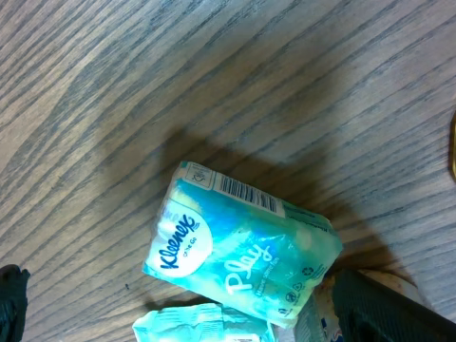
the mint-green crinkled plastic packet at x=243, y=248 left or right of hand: right
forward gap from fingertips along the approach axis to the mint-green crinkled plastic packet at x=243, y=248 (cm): 3
